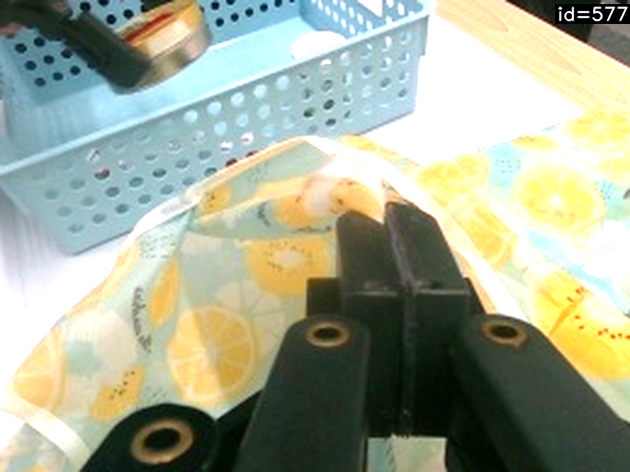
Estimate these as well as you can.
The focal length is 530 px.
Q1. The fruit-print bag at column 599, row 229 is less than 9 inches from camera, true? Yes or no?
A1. No

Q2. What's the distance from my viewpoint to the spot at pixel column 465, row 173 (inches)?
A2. 13.4

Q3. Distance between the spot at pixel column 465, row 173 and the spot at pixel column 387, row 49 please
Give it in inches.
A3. 3.7

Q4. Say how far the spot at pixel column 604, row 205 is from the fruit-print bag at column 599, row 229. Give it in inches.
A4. 0.8

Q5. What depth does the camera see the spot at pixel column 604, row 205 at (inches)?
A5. 12.3

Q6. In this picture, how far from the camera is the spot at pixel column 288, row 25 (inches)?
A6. 19.6

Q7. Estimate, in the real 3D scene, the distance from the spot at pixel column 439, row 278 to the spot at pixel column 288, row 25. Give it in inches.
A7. 18.4

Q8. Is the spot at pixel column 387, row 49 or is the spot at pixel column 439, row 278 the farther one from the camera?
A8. spot at pixel column 387, row 49

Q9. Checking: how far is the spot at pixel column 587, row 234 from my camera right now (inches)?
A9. 11.9

